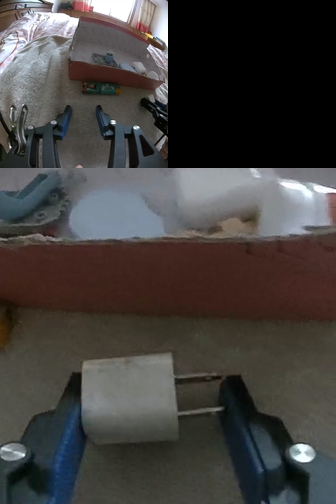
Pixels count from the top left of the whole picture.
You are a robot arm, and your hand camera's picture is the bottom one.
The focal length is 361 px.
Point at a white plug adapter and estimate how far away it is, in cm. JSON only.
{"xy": [130, 399], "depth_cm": 10.3}
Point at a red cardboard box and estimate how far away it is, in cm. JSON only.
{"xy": [145, 275], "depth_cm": 12.7}
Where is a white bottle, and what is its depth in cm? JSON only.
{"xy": [321, 210], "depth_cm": 11.0}
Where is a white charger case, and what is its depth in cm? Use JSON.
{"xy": [224, 184], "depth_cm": 16.3}
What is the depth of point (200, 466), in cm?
11.4
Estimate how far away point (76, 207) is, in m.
0.185
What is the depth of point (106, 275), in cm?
13.2
